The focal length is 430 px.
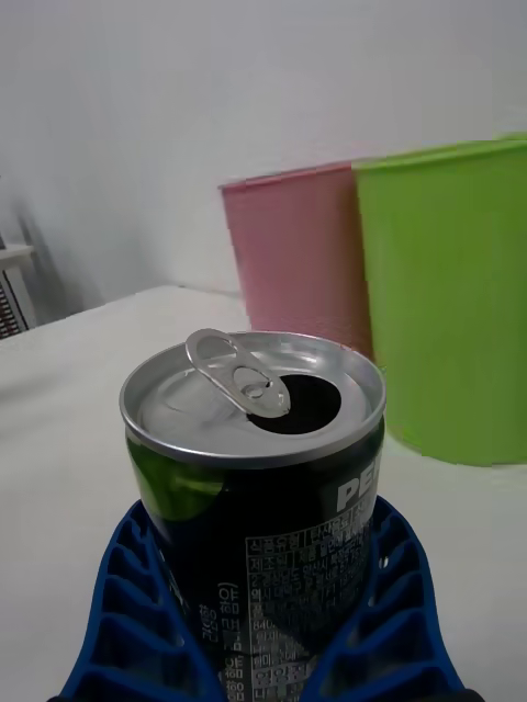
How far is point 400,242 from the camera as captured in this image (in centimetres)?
28.8

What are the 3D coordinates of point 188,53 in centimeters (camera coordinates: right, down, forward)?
(-11.3, -48.3, 68.2)

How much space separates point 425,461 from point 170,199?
756 mm

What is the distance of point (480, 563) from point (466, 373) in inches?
4.81

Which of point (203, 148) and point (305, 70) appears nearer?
point (305, 70)

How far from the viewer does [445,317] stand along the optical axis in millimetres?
291

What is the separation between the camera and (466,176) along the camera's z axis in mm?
243

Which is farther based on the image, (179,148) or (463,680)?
(179,148)

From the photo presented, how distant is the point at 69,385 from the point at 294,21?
569 millimetres

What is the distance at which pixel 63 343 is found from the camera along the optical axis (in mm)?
844

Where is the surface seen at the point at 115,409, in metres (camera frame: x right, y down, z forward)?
(-0.178, 0.069, 0.538)

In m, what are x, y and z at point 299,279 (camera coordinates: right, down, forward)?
(0.038, -0.072, 0.412)

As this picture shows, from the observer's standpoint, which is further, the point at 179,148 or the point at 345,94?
the point at 179,148

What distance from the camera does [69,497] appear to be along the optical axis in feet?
1.28

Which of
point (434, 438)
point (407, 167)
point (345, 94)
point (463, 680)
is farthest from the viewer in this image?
point (345, 94)

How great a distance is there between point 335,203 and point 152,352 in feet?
1.39

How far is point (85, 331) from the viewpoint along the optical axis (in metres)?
0.89

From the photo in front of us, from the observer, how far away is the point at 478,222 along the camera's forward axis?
25.3 cm

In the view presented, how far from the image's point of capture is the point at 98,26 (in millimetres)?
842

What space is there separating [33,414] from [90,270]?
998mm

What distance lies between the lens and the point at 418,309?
0.984 feet

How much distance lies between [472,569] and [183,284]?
2.850 ft

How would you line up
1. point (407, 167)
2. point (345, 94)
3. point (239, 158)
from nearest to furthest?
point (407, 167) < point (345, 94) < point (239, 158)
